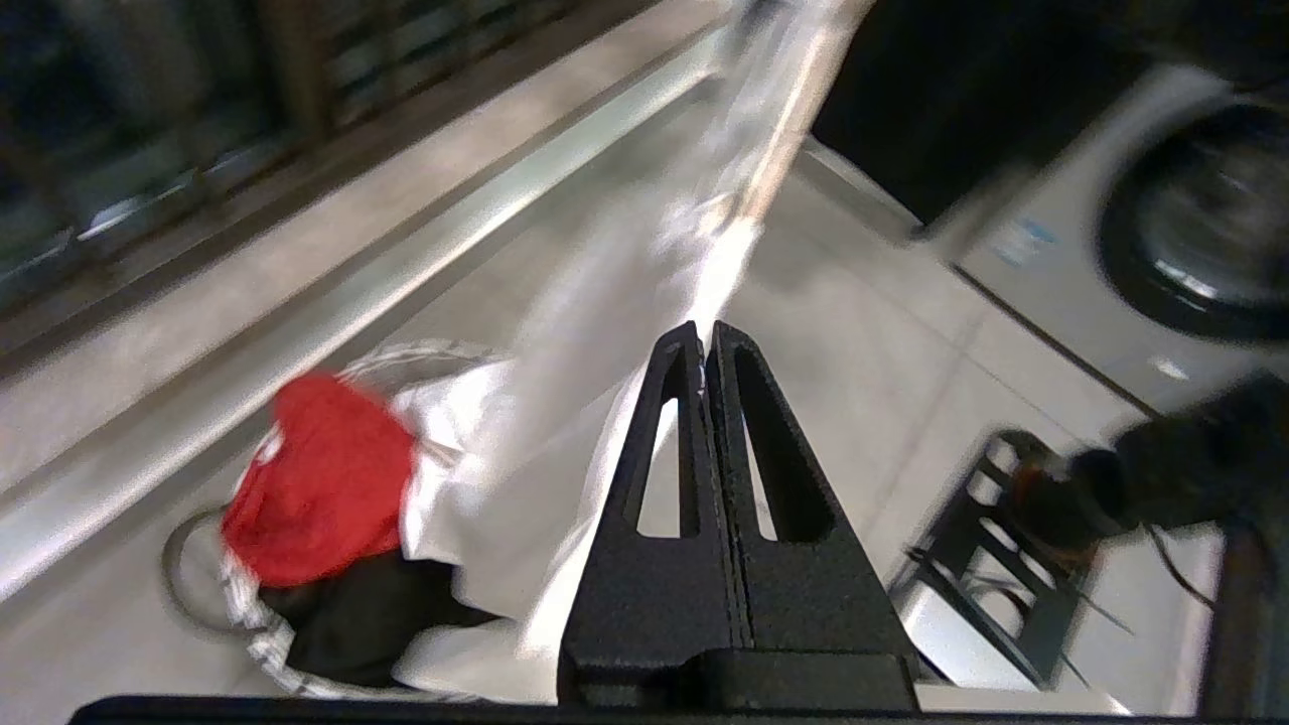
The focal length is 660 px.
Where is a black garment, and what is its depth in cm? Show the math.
Position in the image: (355, 615)
Edges: (363, 558), (394, 664)
Apparent span = sqrt((394 - 363)**2 + (664 - 558)**2) = 110 px
Real span ~ 10.3 cm
Distance = focal length * real span / apparent span = 660 * 10.3 / 110 = 61.8 cm
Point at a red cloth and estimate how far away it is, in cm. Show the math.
Position in the image: (310, 520)
Edges: (287, 586), (369, 396)
Apparent span = sqrt((369 - 287)**2 + (586 - 396)**2) = 207 px
Real span ~ 19.2 cm
Distance = focal length * real span / apparent span = 660 * 19.2 / 207 = 61.2 cm
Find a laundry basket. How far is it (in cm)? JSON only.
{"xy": [400, 366], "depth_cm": 72.3}
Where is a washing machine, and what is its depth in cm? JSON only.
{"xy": [1134, 258], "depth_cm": 119.3}
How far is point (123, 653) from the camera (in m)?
0.85
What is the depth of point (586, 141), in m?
1.21
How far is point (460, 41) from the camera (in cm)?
89.6
